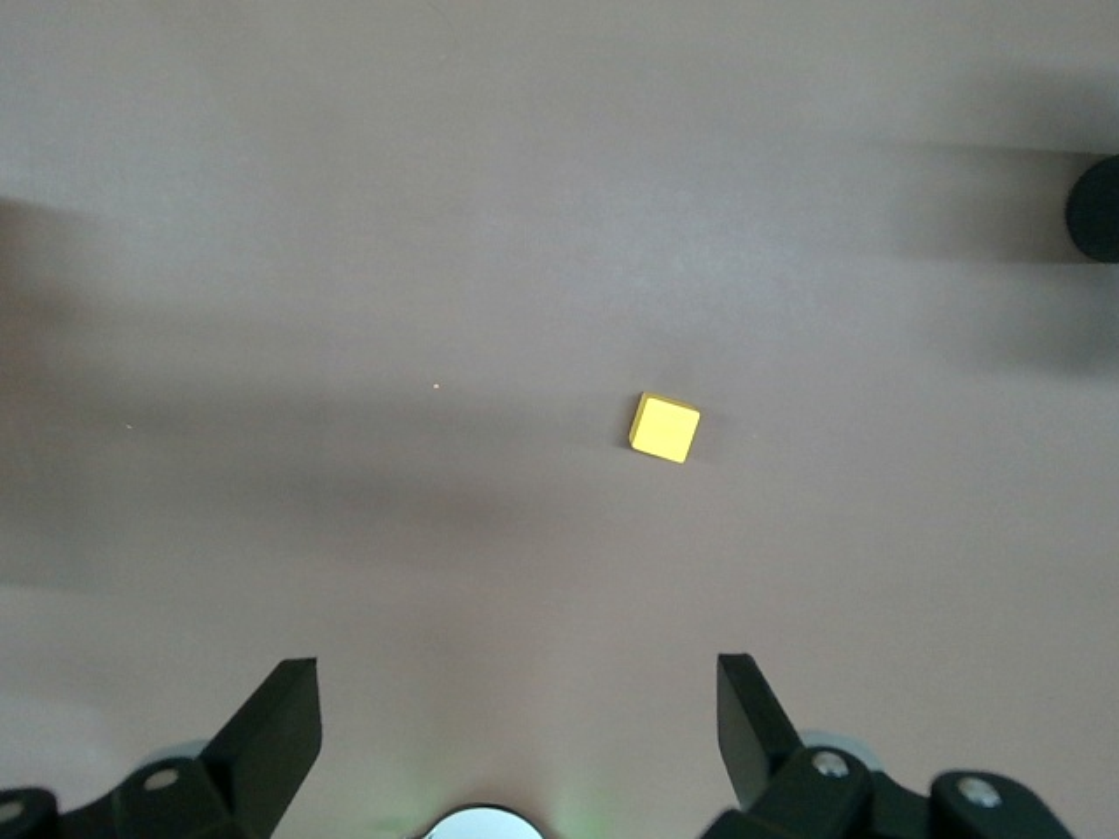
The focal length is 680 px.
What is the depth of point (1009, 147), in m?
0.602
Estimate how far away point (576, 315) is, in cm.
64.2
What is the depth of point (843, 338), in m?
0.635
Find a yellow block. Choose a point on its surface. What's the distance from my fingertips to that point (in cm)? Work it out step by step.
Where the fingertips would meet: pixel (519, 668), depth ≈ 16.4 cm
Yellow block: pixel (661, 432), depth ≈ 60.9 cm
Forward = object depth - fingertip depth = 60.9 - 16.4 = 44.5 cm
Right of the fingertips ≈ 9.9 cm
Down from the fingertips ≈ -5.0 cm
Distance = sqrt(forward^2 + right^2 + down^2) = sqrt(44.5^2 + 9.9^2 + (-5.0)^2) = 45.9 cm
